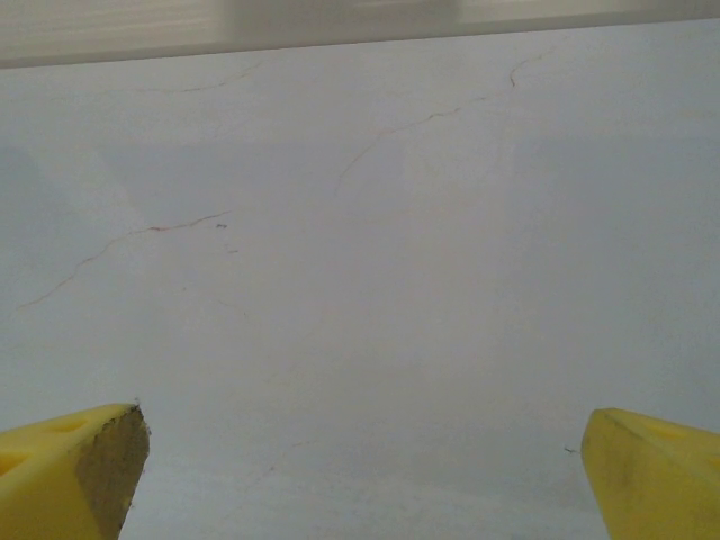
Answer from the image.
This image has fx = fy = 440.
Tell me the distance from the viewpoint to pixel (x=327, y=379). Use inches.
7 in.
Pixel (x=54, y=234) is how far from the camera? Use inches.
11 in.
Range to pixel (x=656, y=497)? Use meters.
0.07 m.
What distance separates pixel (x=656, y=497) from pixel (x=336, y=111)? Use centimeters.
29 cm.
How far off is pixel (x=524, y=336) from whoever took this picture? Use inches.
7 in.
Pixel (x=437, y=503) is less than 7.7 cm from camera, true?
No.
